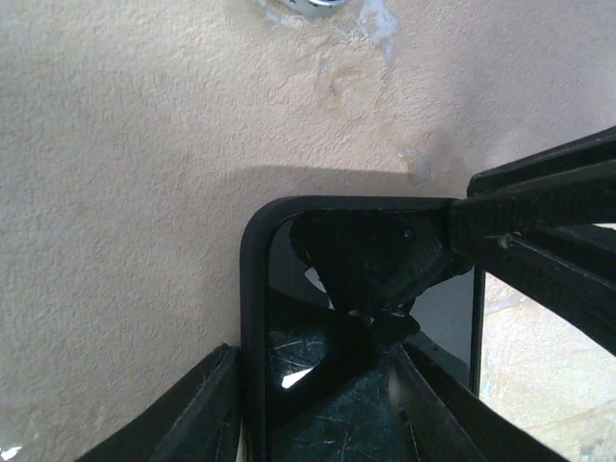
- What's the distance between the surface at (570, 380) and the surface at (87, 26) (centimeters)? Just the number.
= 20.8
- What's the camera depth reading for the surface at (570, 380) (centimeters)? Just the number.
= 16.0
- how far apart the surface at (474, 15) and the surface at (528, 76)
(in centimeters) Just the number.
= 3.2
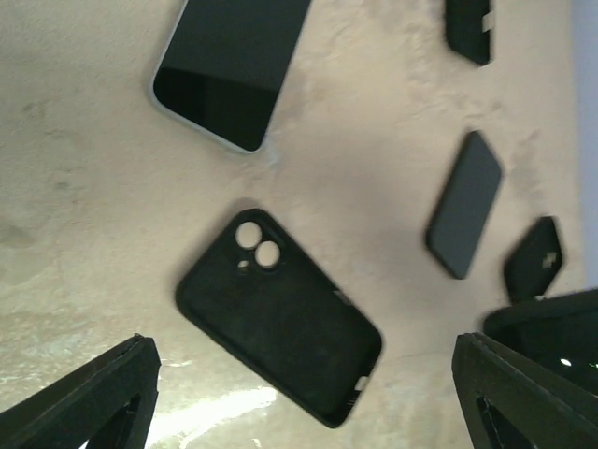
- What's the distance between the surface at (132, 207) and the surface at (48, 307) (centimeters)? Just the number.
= 5.8
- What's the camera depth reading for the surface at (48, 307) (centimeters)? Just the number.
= 16.1
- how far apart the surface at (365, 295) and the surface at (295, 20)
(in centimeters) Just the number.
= 20.0
